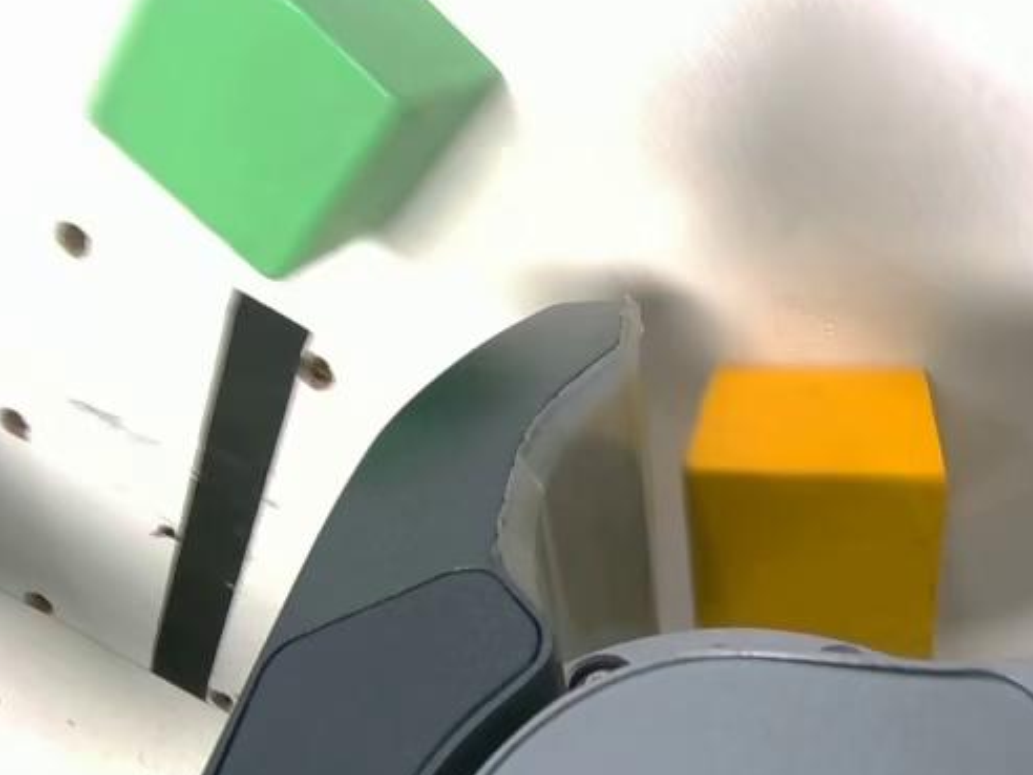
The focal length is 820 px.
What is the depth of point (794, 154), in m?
0.144
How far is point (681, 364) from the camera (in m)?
0.167
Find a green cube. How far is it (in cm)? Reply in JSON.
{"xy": [284, 87], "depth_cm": 11.6}
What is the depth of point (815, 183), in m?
0.145
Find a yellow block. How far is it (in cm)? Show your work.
Pixel: (788, 519)
Edge pixels: (690, 508), (944, 514)
Apparent size = sqrt((944 - 690)^2 + (514 - 508)^2) = 254 px
Physical size: about 3.7 cm
Distance = focal length * physical size / apparent size = 820 * 3.7 / 254 = 11.9 cm
